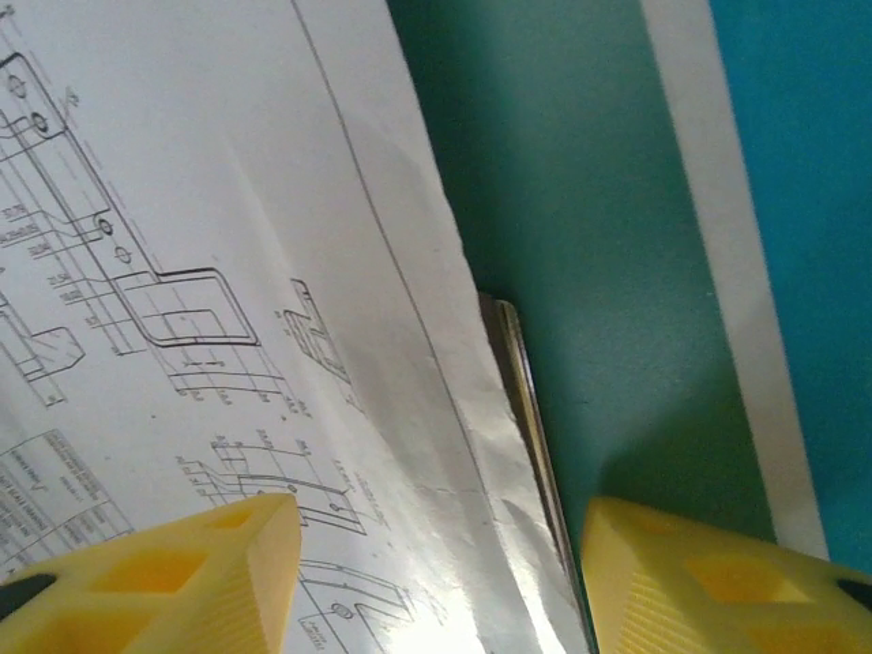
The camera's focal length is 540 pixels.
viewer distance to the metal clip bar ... 0.082 m.
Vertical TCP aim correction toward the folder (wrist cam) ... Up.
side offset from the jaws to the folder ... Right: 0.016 m.
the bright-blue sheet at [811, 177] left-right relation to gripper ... Right.
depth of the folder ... 0.064 m.
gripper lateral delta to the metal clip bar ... Right: 0.013 m.
